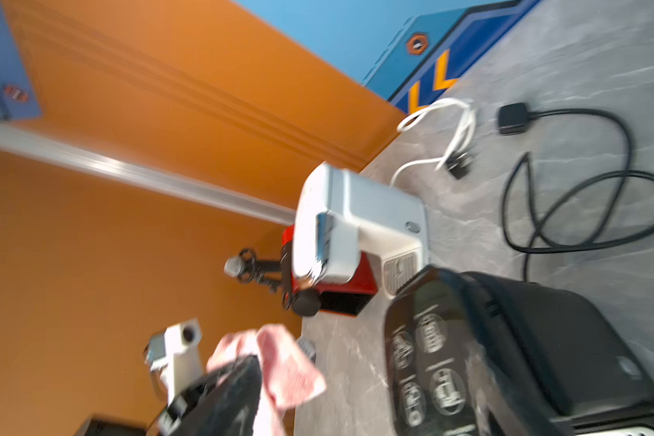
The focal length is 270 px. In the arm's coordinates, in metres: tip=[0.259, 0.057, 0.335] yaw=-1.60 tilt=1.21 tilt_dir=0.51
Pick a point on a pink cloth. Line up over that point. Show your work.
Pink cloth: at (293, 380)
Going straight down, the gripper lands at: (544, 368)
Error right in the image ~ -0.255 m
Error up in the image ~ -0.015 m
Image right, in the arm's axes = (cos(yaw), sin(yaw)) = (cos(-1.60), sin(-1.60)) = (-0.029, -1.000)
Image up, in the arm's axes = (-sin(yaw), cos(yaw)) = (1.000, -0.029)
Move = error right * image right + error up * image up = -0.255 * (-0.029, -1.000) + (-0.015) * (1.000, -0.029) = (-0.008, 0.255) m
Goal = tip + move = (0.259, 0.057) + (-0.008, 0.255) = (0.251, 0.312) m
Distance to move = sqrt((-0.008)**2 + 0.255**2) = 0.255 m
Lined up before moving (within 0.02 m)? 0.255 >= 0.02, so no
